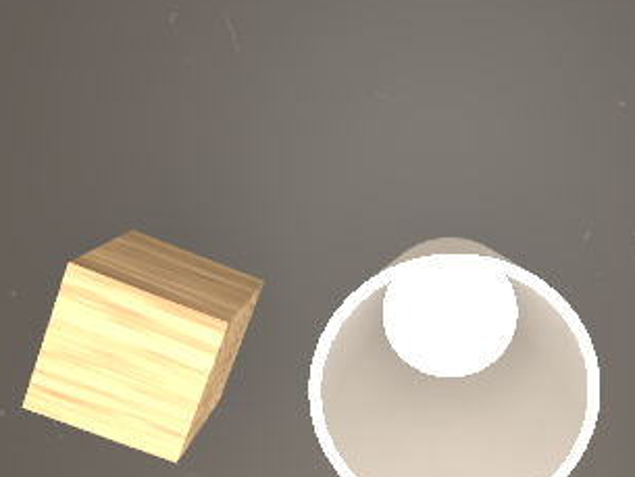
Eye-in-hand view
Question: Determine the distance from the cup seen at (454, 386) to the block seen at (142, 342). [centimetres] Roughly is fine.
Answer: roughly 11 centimetres

Question: Can you tell how far the spot at pixel (107, 21) is from the camera in centimetres? Roughly is fine.
Answer: roughly 27 centimetres

Question: Estimate the true distance between the spot at pixel (273, 269) and the spot at pixel (107, 21). [centimetres] Roughly is fine.
Answer: roughly 10 centimetres

Question: Depth to the spot at pixel (128, 198), please. [centimetres] Roughly is fine.
Answer: roughly 28 centimetres

Question: What's the depth of the block seen at (142, 342) in this frame in centimetres? Roughly is fine.
Answer: roughly 24 centimetres

Question: What is the depth value of the cup seen at (454, 386) in centimetres? Roughly is fine.
Answer: roughly 27 centimetres

